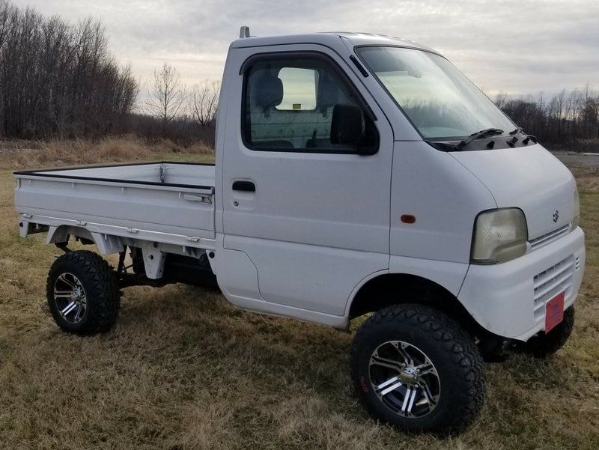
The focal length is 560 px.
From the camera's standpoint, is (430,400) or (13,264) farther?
(13,264)

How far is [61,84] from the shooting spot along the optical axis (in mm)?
42719

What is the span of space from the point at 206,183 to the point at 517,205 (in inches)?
147

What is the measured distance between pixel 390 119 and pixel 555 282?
1426 millimetres

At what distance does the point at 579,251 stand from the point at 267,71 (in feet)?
7.82

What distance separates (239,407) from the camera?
12.2 ft

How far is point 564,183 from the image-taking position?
11.7 ft

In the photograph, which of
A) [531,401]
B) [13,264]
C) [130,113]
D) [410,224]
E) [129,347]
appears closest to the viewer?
[410,224]

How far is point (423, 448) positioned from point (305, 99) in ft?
7.23

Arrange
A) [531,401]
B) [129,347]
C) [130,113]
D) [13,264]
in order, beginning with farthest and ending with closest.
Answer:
1. [130,113]
2. [13,264]
3. [129,347]
4. [531,401]

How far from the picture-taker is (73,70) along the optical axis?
4341cm

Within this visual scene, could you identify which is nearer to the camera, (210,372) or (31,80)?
(210,372)

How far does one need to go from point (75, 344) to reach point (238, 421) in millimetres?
1881

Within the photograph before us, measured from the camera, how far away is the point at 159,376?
4117mm

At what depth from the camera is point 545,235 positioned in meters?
3.34

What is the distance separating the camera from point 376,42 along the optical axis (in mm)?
3611

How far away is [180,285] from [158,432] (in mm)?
3033

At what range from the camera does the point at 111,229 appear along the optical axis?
4.66 meters

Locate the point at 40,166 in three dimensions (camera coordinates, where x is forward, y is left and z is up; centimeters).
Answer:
(2162, 998, 225)

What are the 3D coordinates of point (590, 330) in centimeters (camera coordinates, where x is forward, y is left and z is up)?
(492, -255, -93)

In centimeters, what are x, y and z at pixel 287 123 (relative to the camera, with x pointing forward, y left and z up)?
(362, 8, 66)

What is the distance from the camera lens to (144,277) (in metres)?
4.99

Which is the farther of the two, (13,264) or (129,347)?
(13,264)
